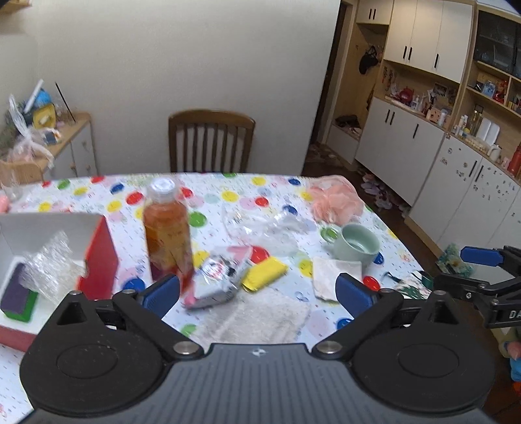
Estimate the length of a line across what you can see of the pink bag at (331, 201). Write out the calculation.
True size ~ 11.1 cm
Edge pixels: (312, 205), (358, 196)
Size in the image = sqrt((358 - 312)**2 + (205 - 196)**2) = 47 px
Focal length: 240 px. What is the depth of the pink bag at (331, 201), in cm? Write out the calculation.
Distance = focal length * true size / size in the image = 240 * 11.1 / 47 = 56.7 cm
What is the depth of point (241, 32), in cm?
93.3
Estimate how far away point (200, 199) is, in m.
0.559
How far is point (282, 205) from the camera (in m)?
0.593
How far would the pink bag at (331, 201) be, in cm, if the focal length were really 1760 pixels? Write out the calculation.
Distance = focal length * true size / size in the image = 1760 * 11.1 / 47 = 415.7 cm
